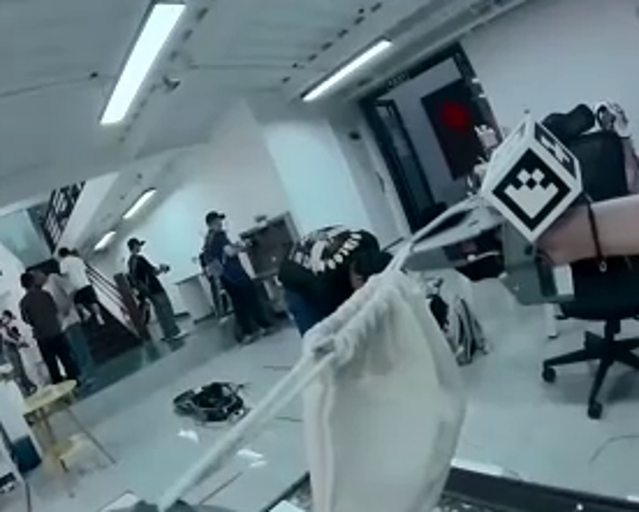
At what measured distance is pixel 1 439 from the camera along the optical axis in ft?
5.746

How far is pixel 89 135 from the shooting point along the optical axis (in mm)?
3101

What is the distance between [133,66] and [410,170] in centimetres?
539.0

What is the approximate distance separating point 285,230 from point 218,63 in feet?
6.674

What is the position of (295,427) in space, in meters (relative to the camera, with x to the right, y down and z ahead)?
(-0.096, 1.092, 2.147)

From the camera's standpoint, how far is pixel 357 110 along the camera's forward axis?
612.3cm

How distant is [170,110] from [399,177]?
3.936m

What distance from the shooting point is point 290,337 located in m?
4.031

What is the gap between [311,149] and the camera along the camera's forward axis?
4.888 metres

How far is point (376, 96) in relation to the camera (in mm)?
6291

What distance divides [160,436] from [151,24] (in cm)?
284.9

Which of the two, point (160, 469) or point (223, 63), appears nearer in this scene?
point (160, 469)

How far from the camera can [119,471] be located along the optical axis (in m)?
1.871

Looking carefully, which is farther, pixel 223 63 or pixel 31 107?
pixel 223 63

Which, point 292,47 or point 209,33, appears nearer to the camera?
point 209,33

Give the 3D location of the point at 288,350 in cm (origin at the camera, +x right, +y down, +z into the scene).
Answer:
(-28.3, 95.8, 357.0)

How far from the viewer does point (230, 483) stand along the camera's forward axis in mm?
1664
